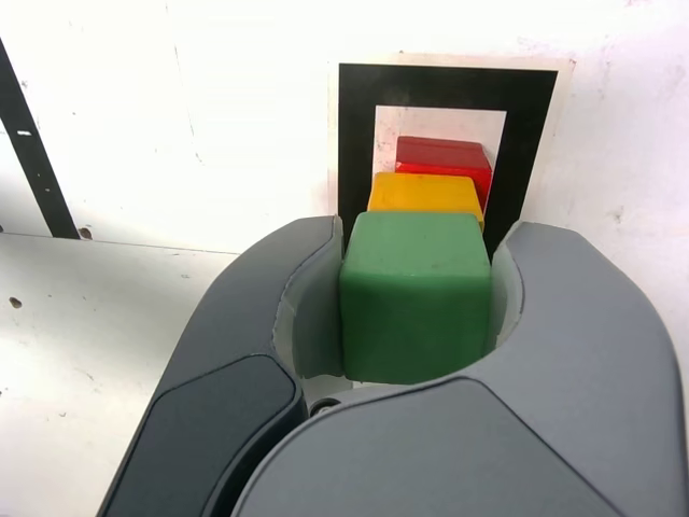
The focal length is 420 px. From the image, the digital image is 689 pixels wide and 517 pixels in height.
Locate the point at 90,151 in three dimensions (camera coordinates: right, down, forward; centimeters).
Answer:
(-14.1, -6.1, 23.5)

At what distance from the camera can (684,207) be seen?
0.21 m

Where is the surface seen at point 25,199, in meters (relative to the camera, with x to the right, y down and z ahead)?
(-0.197, -0.037, 0.260)

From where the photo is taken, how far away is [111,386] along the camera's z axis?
0.35m

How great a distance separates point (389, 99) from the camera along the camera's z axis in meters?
0.20

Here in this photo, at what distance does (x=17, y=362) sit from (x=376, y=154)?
35.2 cm

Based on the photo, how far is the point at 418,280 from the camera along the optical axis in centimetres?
10.7

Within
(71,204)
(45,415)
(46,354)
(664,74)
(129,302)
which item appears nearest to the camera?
(664,74)

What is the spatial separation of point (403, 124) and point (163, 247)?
16.6 centimetres

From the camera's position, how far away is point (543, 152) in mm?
203

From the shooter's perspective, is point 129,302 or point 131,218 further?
point 129,302

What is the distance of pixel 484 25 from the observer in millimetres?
178

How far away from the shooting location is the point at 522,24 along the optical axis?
17.6 centimetres

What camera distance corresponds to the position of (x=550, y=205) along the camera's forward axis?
0.22 m

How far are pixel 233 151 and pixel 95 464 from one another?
392 millimetres

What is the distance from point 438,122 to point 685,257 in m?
0.15

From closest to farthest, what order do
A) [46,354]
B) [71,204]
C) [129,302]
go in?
[71,204], [129,302], [46,354]

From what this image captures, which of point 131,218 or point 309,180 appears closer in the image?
point 309,180

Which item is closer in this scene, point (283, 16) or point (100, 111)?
point (283, 16)

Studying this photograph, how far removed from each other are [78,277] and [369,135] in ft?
0.74

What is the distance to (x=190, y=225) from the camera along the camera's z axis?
25.3 centimetres

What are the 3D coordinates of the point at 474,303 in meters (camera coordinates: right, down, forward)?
(0.034, 0.011, 0.107)

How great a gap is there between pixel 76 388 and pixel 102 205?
0.654 ft
